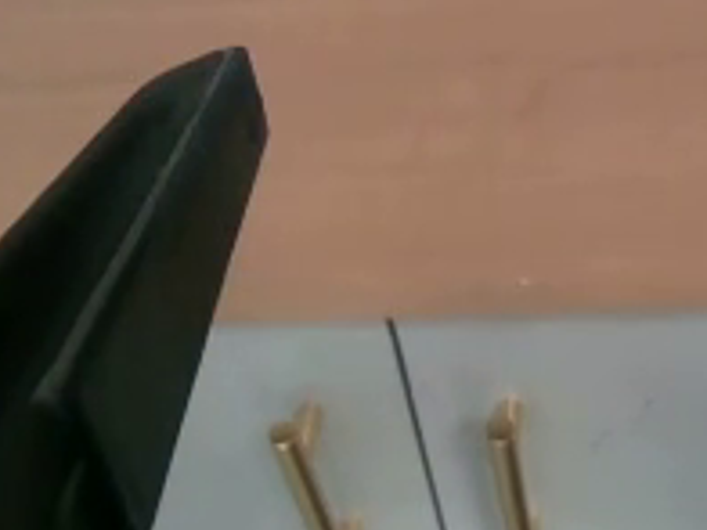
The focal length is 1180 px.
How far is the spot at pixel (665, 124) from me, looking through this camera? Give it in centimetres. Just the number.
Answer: 42.8
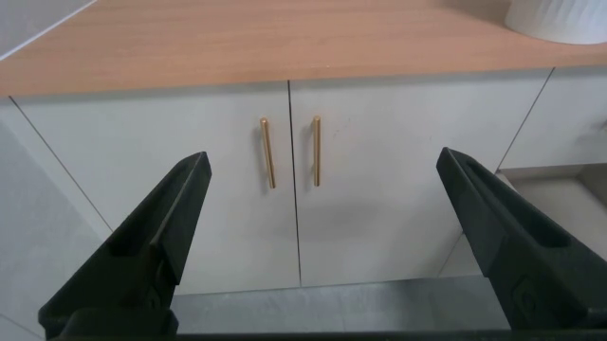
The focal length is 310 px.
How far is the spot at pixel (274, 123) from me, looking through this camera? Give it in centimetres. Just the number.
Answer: 49.8
